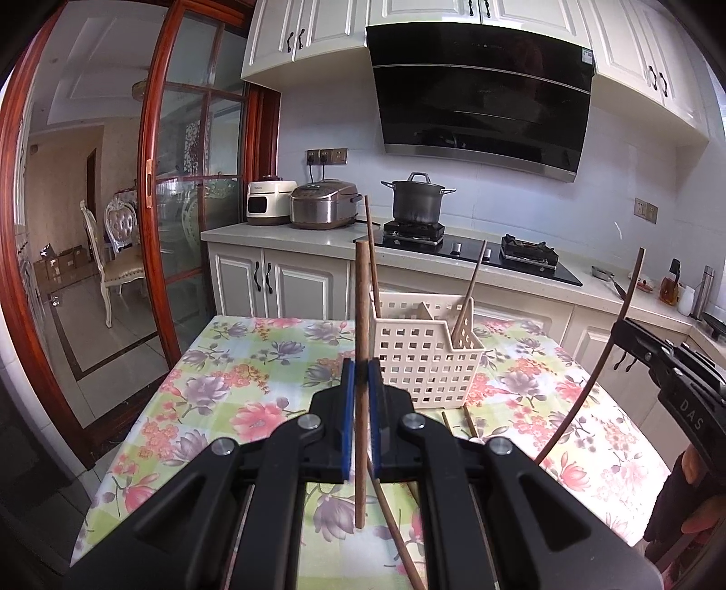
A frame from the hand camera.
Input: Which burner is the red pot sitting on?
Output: The pot is dark grey, on the left burner.
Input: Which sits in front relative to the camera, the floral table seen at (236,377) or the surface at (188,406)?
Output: Should be the surface at (188,406).
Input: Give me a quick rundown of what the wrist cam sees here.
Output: It's a kitchen with a table in front under a flower-print cover, with a perforated basket and several thin sticks on and around it. The gripper is holding one stick upright, and another gripper is visible at the right. Behind are a counter with cooking appliances, a stove with a pot, a range hood and an open glass-paned door on the left.
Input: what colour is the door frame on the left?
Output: Reddish brown
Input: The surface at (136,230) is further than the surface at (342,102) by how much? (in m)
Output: Depth difference is 1.202 m.
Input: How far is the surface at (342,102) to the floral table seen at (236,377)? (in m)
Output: My estimate is 1.477 m.
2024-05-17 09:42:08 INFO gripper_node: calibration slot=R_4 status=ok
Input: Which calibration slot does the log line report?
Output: The log reports calibration slot R_4.
